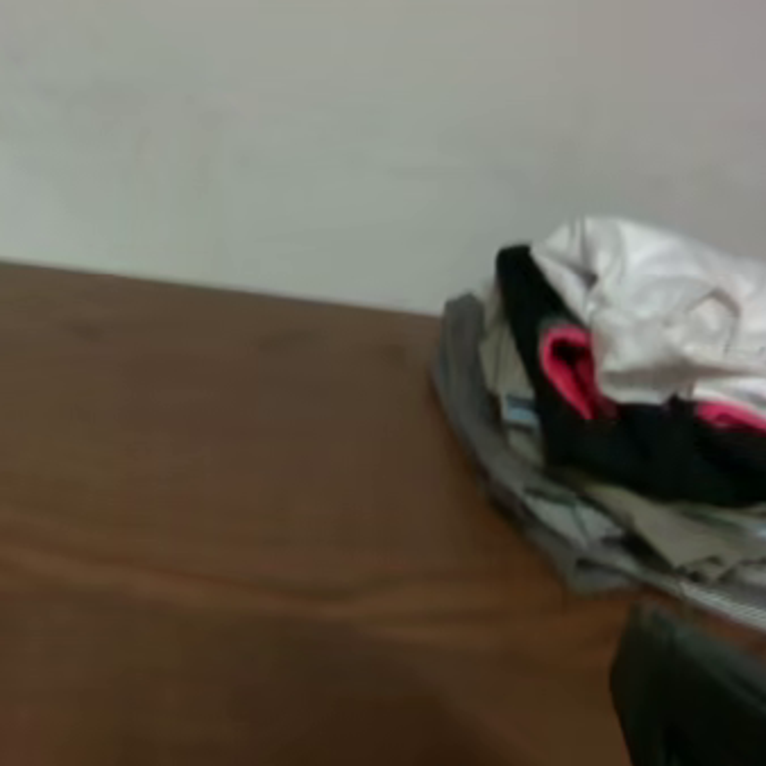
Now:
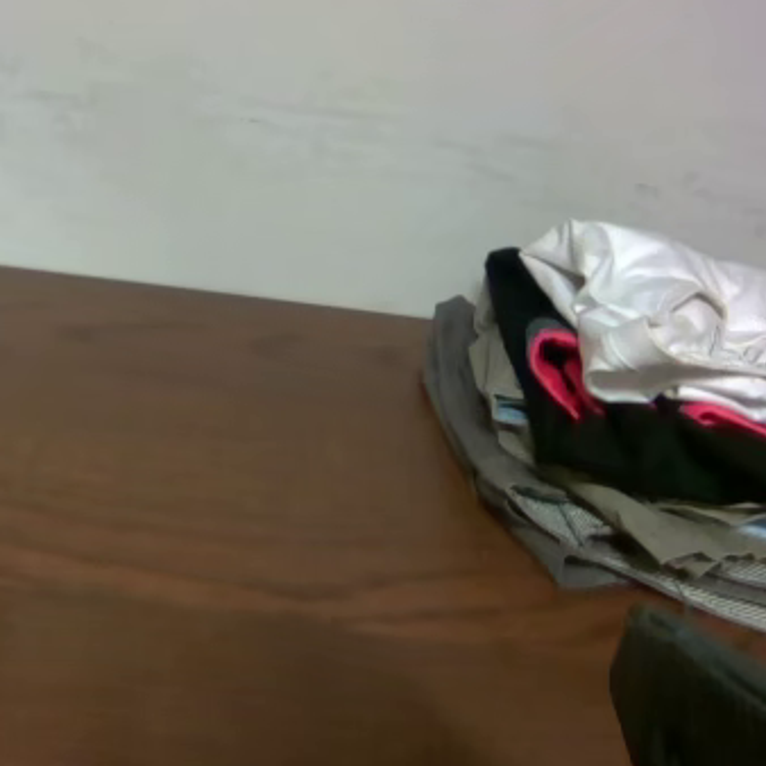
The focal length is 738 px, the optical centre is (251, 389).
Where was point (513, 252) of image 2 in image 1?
[523, 250]
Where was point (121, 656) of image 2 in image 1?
[127, 658]
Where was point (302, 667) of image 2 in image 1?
[310, 670]
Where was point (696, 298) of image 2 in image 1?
[711, 296]
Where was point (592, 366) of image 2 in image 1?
[604, 365]
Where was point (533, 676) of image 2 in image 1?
[544, 680]
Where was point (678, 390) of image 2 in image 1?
[692, 391]
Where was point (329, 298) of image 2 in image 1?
[337, 294]
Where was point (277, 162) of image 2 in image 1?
[285, 157]
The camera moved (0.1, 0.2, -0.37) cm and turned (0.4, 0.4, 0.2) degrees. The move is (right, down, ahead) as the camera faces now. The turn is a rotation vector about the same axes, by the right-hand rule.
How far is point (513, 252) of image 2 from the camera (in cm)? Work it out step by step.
Same point in image 1: (523, 250)
Lens distortion: small
Without the rotation = (523, 250) rotated by (-0.4, -0.4, -0.2) degrees = (516, 255)
Shift in x = 516 - 513 = 3 px, too small to triangulate
Depth: about 49.2 cm
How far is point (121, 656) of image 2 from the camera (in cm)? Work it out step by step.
Same point in image 1: (127, 658)
Lens distortion: small
Without the rotation = (127, 658) rotated by (-0.4, -0.4, -0.2) degrees = (122, 665)
Shift in y = 665 - 656 = 9 px, too small to triangulate
Depth: about 29.5 cm
